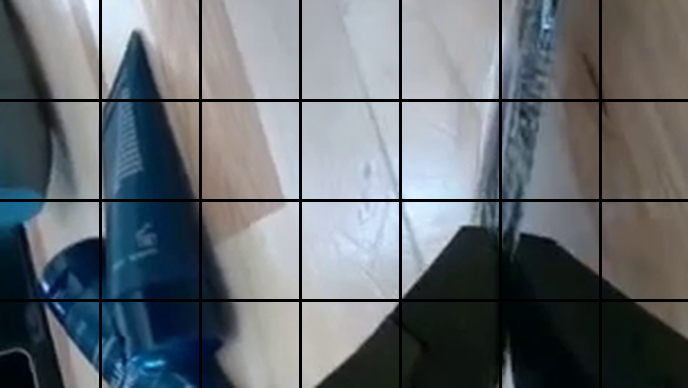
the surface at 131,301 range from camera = 8 inches.
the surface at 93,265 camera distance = 10 inches.
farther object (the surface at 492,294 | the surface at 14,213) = The surface at 14,213.
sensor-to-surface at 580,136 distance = 5 inches.
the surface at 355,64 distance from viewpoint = 6 inches.
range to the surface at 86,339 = 10 inches.
